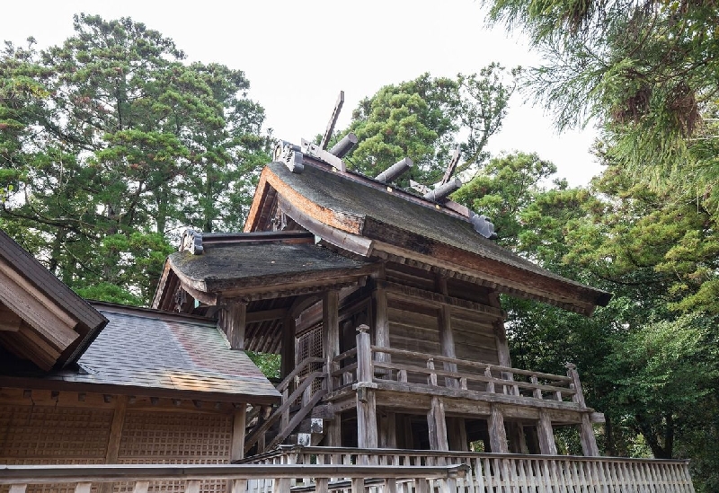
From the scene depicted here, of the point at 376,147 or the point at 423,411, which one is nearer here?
the point at 423,411

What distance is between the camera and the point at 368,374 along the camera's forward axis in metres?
7.44

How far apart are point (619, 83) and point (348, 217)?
4407 millimetres

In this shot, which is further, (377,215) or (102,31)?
(102,31)

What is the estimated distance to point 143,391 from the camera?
17.1 ft

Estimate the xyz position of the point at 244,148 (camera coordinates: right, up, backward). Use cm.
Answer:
(-548, 468, -2294)

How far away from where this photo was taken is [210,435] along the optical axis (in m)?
6.10

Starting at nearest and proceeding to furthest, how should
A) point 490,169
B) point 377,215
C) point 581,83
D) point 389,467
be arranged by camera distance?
point 389,467
point 581,83
point 377,215
point 490,169

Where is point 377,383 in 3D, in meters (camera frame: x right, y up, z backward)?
(0.29, -2.15, -7.49)

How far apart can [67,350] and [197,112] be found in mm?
17734

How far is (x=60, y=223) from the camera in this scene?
1561 cm

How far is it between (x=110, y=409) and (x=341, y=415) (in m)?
4.29

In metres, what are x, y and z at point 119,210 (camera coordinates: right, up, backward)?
(-8.99, 1.35, -18.02)

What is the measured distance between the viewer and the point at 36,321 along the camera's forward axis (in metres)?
3.71

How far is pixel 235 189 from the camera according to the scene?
820 inches

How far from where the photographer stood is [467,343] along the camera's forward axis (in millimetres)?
10562

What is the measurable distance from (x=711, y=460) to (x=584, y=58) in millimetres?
13372

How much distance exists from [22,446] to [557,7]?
26.7 ft

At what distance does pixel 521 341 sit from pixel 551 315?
4.90 feet

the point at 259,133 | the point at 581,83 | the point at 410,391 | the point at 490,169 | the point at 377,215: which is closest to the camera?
the point at 581,83

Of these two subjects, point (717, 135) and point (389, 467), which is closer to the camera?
point (389, 467)

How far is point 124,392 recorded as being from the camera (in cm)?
511

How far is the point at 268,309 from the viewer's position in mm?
9859
